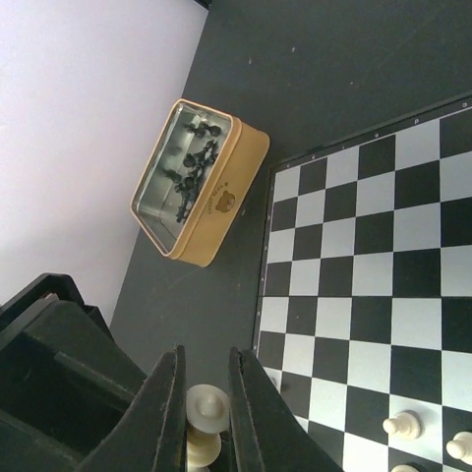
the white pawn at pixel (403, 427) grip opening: 1.9 cm
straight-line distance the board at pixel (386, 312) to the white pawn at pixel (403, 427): 7.2 cm
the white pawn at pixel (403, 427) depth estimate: 23.3 cm
